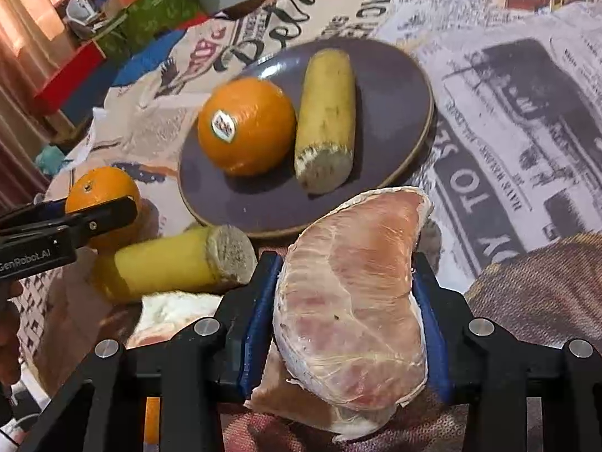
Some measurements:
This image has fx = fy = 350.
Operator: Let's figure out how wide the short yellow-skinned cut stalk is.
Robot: For the short yellow-skinned cut stalk, the width is 3.6 centimetres.
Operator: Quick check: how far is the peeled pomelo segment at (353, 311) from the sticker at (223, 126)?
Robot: The distance of the peeled pomelo segment from the sticker is about 14.5 centimetres.
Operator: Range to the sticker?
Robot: The sticker is at a depth of 19.7 centimetres.
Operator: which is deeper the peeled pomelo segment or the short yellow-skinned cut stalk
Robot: Between the short yellow-skinned cut stalk and the peeled pomelo segment, the one that lies farther from the camera is the short yellow-skinned cut stalk.
